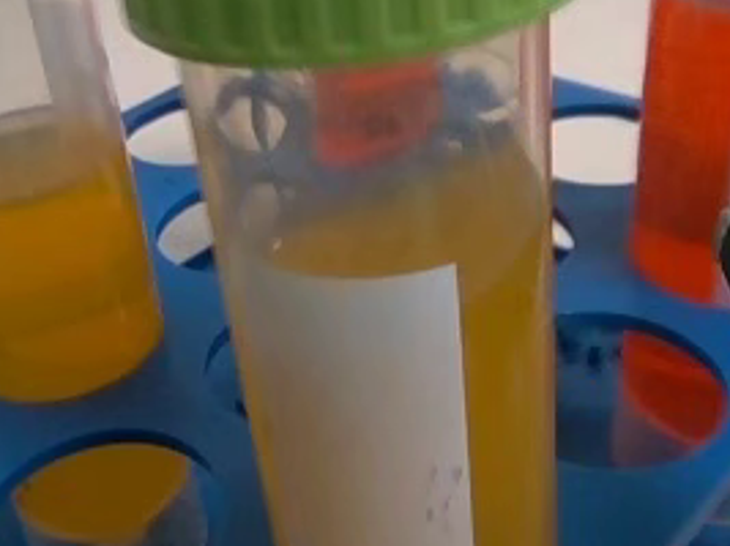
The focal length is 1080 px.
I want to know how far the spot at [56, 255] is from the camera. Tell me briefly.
Seen from the camera, the spot at [56, 255] lies at a depth of 5.5 inches.
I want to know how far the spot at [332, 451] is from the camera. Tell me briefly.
Seen from the camera, the spot at [332, 451] lies at a depth of 3.6 inches.
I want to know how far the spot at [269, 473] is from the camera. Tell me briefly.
Seen from the camera, the spot at [269, 473] lies at a depth of 4.0 inches.
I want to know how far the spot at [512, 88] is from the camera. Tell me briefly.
Seen from the camera, the spot at [512, 88] lies at a depth of 3.1 inches.
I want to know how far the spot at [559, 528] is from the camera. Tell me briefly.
Seen from the camera, the spot at [559, 528] lies at a depth of 4.7 inches.
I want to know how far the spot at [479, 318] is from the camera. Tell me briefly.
Seen from the camera, the spot at [479, 318] lies at a depth of 3.4 inches.
